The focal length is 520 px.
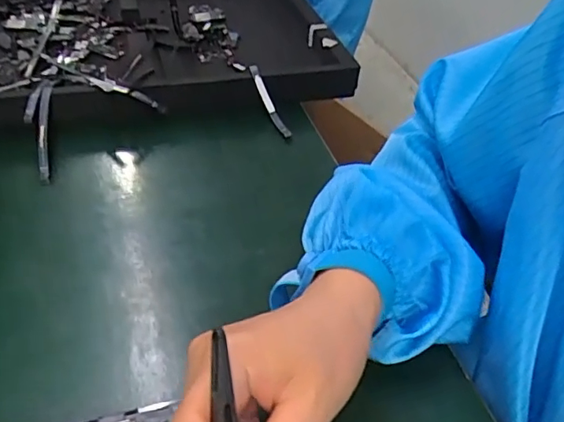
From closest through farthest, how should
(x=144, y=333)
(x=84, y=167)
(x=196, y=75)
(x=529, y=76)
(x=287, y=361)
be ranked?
(x=287, y=361)
(x=529, y=76)
(x=144, y=333)
(x=84, y=167)
(x=196, y=75)

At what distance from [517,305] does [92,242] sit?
0.287 m

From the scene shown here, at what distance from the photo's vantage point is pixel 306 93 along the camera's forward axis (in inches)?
20.96

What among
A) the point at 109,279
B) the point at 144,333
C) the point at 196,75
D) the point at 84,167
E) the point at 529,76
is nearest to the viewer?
the point at 529,76

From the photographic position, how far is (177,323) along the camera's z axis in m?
0.336

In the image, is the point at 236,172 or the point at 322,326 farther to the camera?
the point at 236,172

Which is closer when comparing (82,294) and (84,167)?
(82,294)

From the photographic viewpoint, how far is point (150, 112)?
480 mm

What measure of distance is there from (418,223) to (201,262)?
159mm

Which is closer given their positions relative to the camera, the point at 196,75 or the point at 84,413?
the point at 84,413

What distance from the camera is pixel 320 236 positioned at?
34.1 cm

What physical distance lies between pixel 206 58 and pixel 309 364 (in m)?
0.435

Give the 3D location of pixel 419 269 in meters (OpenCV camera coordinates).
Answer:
(0.079, 0.034, 0.300)

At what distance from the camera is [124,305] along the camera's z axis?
1.139 feet

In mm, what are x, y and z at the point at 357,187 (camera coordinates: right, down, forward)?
(46, -14, 319)

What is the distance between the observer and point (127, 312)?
0.343 m

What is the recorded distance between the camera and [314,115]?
2.593ft

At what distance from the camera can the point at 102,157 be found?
465 millimetres

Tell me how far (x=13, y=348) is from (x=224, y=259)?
0.145 meters

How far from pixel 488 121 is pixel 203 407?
0.221 meters

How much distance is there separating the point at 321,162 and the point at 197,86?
0.454ft

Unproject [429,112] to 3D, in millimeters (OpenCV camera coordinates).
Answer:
(102, -68, 362)

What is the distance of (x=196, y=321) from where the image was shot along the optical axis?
1.111 ft
